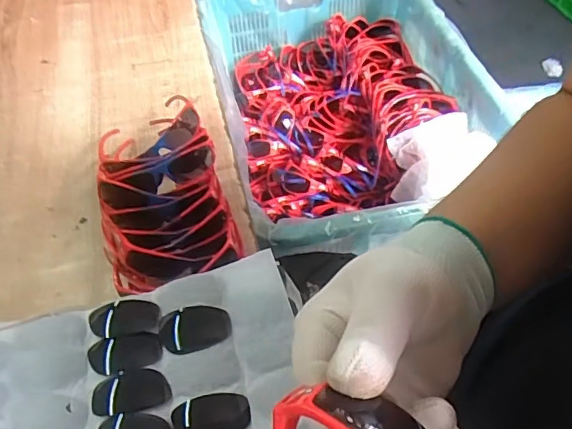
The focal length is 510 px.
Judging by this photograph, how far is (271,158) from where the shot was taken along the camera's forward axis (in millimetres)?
1005

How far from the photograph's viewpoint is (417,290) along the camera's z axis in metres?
0.231

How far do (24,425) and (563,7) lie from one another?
274.5 cm

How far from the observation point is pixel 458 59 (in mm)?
925

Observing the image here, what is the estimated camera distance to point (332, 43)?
1.122 m

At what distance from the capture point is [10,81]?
816 mm

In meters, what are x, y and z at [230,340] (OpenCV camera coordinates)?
(-0.044, 0.101, 0.410)

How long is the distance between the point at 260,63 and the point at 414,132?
499 mm

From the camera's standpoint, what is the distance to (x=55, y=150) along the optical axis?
712 millimetres

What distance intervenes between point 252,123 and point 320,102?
15.5cm

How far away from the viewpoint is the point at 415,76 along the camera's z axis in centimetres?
103.5

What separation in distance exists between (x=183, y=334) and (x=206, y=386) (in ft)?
0.218

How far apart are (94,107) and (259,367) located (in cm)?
54.7

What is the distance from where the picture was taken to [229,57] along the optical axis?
3.912ft

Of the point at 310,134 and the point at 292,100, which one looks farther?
the point at 292,100

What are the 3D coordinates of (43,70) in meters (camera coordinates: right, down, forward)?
(-0.398, -0.237, 0.837)

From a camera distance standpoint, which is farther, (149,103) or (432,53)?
(432,53)

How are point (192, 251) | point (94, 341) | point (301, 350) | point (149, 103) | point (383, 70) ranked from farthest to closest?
1. point (383, 70)
2. point (149, 103)
3. point (192, 251)
4. point (94, 341)
5. point (301, 350)

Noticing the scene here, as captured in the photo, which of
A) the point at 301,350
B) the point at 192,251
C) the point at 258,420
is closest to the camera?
the point at 301,350

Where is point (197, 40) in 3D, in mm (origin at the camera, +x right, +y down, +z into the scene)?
(-153, -301, 882)

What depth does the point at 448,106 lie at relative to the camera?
0.909 meters

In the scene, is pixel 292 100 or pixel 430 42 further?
pixel 292 100

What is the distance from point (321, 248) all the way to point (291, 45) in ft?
2.357
